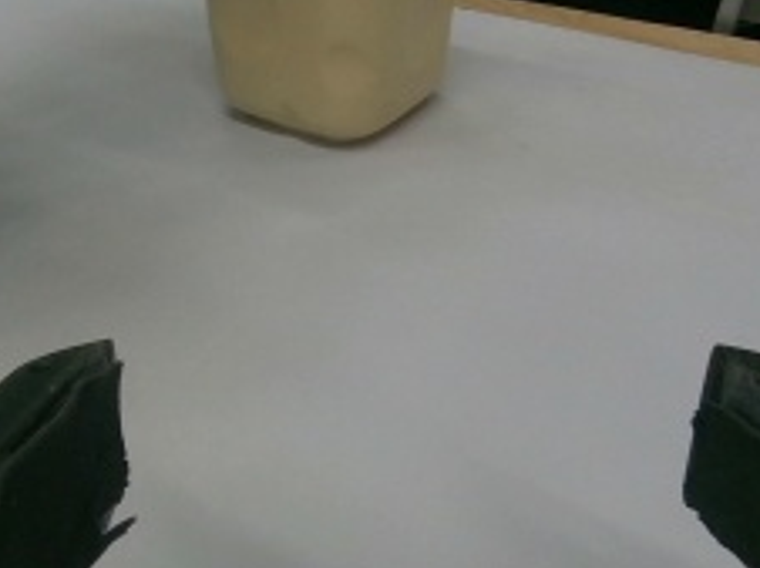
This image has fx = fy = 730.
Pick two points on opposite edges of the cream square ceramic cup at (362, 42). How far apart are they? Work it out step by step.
Real size ≈ 9.5 cm
Edges: (213, 42), (445, 42)
Apparent size = 445 - 213 = 232 px
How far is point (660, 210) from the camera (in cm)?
26.0
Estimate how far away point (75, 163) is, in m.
0.297
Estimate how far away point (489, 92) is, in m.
0.338
